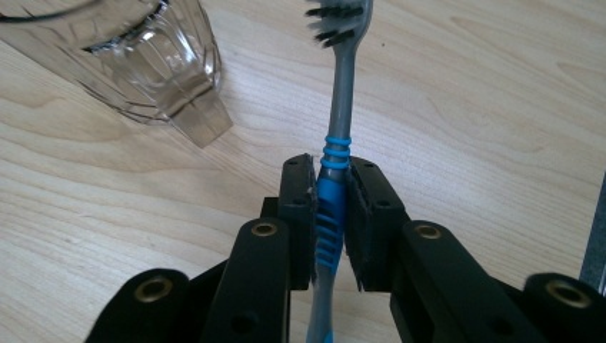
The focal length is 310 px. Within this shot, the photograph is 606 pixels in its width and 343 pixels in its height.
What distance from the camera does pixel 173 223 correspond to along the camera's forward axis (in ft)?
0.577

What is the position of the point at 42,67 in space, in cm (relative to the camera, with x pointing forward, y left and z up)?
(19.3, 16.3, 6.5)

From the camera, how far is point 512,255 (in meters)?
0.177

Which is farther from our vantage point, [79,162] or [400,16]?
[400,16]

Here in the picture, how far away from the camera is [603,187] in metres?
0.187

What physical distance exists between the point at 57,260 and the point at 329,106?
178mm

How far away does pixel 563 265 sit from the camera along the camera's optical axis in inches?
6.98

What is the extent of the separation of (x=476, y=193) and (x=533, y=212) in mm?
35

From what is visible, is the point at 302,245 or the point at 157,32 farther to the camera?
the point at 157,32

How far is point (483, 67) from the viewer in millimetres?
201

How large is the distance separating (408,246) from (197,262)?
13.5 cm

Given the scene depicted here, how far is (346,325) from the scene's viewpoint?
168 millimetres

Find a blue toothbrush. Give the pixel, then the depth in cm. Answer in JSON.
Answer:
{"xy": [333, 179], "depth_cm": 9.4}

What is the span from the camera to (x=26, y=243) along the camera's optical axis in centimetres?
17.2

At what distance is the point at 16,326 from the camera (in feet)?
0.538

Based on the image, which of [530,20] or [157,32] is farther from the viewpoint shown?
[530,20]

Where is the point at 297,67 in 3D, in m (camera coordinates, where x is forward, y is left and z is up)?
(0.197, 0.003, 0.066)

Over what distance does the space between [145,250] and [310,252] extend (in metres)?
0.130
